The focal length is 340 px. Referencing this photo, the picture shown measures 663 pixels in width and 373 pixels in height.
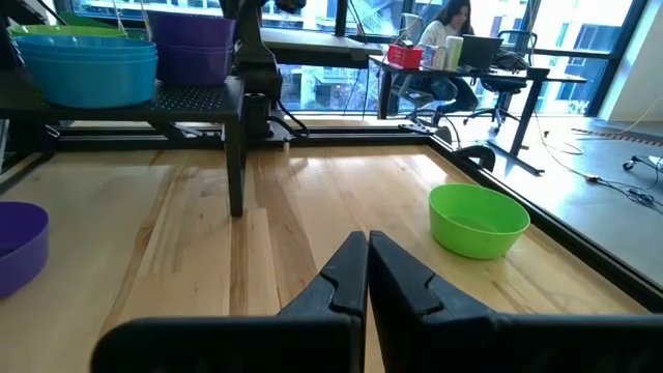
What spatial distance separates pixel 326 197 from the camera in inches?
19.41

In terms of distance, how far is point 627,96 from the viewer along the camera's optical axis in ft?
14.082

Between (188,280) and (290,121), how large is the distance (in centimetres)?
47.8

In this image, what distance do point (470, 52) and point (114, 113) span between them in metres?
2.572

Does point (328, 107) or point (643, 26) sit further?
point (643, 26)

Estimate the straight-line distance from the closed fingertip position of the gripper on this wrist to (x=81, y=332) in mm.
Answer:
283

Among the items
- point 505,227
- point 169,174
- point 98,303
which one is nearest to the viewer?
point 98,303

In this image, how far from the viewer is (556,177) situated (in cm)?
288.9

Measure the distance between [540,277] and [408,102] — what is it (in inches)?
119.23

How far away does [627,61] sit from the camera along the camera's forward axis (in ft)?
13.690

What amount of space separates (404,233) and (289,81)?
3.155 meters

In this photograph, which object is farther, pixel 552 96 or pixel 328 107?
pixel 552 96

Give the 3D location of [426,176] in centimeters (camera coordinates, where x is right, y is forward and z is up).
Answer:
(15.5, 59.0, 1.9)

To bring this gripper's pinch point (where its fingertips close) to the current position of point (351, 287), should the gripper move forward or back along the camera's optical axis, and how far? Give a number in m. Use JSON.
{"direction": "back", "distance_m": 0.041}

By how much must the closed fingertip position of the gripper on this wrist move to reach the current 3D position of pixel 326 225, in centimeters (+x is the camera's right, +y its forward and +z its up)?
(-2.5, 32.0, -3.0)

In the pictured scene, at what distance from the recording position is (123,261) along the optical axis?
0.339 meters

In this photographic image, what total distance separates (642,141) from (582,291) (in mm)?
4919

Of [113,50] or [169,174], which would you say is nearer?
[113,50]

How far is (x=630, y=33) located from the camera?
409.8 centimetres

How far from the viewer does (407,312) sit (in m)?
0.064

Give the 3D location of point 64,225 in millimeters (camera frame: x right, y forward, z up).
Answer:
(-315, 381, -44)

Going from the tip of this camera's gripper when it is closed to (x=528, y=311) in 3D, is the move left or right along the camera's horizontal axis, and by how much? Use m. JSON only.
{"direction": "right", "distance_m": 0.175}

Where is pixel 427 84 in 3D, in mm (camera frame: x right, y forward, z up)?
(782, 2937, 905)

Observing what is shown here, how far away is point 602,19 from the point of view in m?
3.906

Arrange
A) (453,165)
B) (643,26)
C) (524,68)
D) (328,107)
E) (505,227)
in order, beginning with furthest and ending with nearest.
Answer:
1. (643,26)
2. (328,107)
3. (524,68)
4. (453,165)
5. (505,227)

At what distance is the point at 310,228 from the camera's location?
419 mm

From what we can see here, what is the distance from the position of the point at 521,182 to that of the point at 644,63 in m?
3.079
